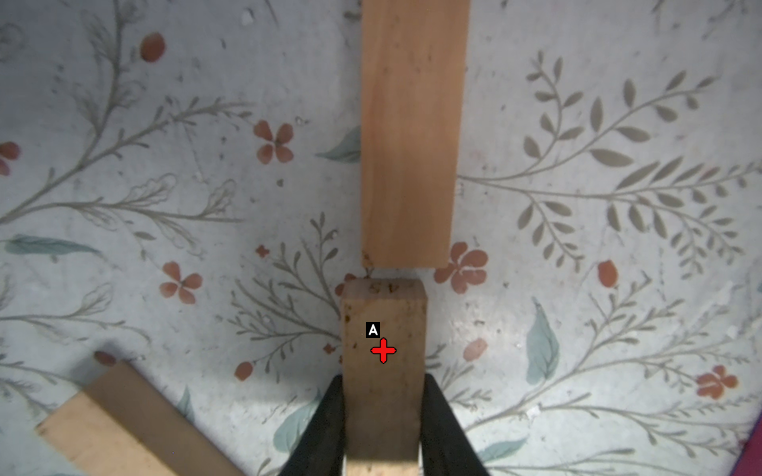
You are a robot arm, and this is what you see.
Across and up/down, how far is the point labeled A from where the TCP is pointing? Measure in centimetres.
right: 0.1 / up: 2.4
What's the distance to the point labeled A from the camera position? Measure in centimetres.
7.9
